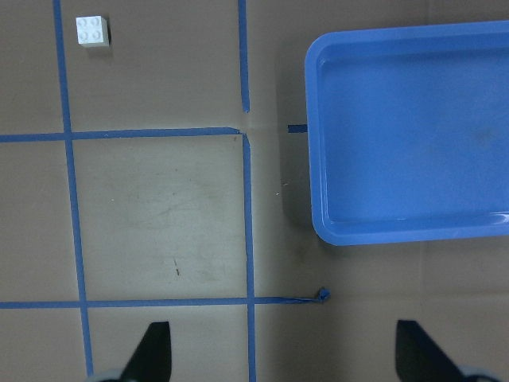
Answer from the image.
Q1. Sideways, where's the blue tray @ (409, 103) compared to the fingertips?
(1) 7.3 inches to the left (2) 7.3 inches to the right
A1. 2

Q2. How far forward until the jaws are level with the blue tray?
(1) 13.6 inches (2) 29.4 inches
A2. 1

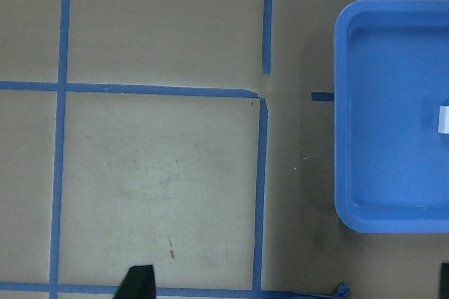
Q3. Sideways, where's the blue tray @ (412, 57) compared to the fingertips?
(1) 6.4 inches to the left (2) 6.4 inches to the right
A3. 2

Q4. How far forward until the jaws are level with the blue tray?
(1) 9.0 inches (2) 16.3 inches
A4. 2

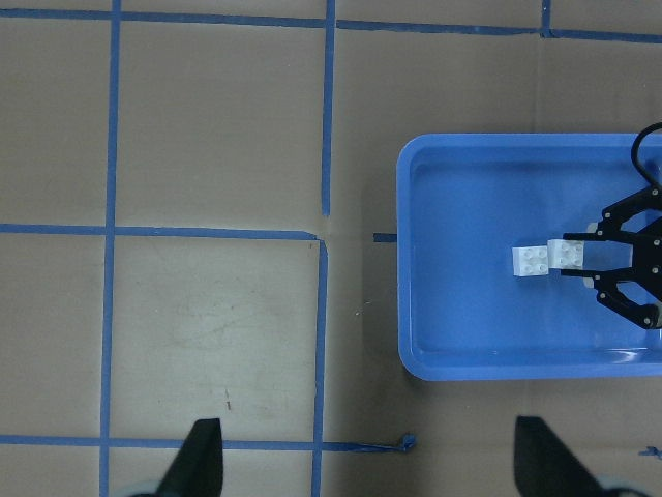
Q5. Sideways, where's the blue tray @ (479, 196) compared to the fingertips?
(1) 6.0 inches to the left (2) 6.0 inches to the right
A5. 2

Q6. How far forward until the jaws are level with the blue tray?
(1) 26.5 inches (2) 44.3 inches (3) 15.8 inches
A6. 3

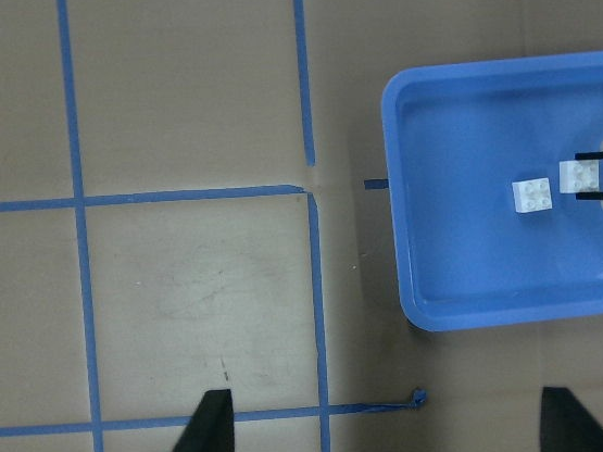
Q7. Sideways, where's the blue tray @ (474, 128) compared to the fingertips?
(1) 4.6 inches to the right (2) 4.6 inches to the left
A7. 1

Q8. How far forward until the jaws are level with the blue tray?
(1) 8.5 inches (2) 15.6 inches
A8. 2

